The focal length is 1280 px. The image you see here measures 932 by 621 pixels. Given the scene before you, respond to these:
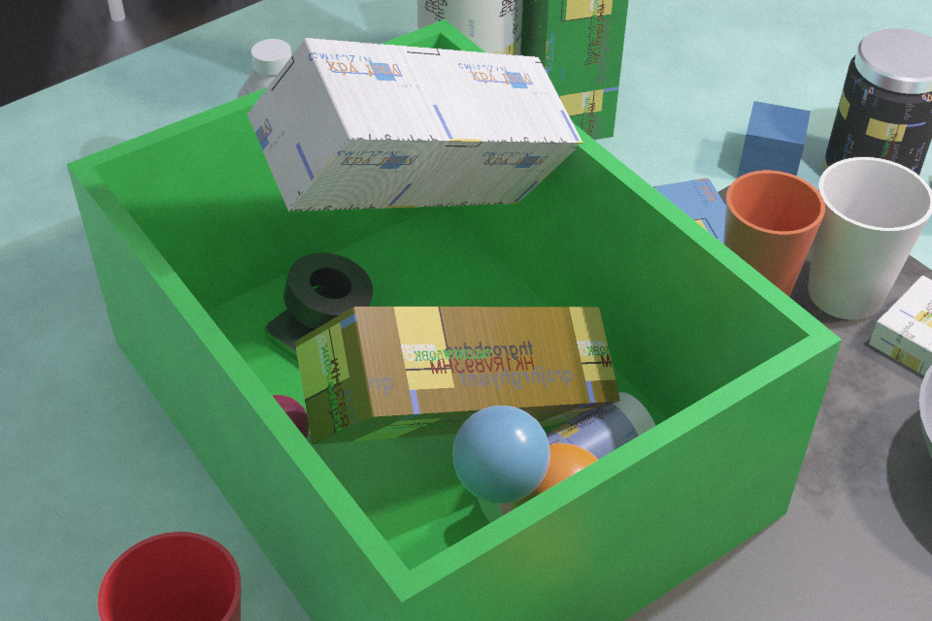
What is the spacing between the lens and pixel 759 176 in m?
0.939

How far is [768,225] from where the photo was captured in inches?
38.09

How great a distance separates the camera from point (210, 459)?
847 mm

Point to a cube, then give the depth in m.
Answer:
(774, 139), 1.057 m

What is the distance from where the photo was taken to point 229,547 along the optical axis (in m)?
0.832

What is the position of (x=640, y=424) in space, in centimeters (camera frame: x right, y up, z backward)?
(11.5, -7.5, -84.3)

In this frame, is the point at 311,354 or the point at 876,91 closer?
the point at 311,354

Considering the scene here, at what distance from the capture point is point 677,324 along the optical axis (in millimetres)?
844

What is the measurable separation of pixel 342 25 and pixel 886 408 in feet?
2.119

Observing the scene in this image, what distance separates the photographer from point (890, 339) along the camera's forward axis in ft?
3.091

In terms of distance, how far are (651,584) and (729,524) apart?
64 millimetres

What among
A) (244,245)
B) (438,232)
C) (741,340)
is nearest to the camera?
(741,340)

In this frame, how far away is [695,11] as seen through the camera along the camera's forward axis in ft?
4.197

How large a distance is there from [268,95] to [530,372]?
0.769ft

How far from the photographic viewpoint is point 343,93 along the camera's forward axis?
0.733 metres

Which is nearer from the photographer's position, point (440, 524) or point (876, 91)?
point (440, 524)

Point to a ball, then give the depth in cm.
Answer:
(501,454), 71.6 cm

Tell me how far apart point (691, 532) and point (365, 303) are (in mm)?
305

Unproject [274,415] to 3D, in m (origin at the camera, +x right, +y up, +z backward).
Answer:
(-0.103, -0.057, -0.689)
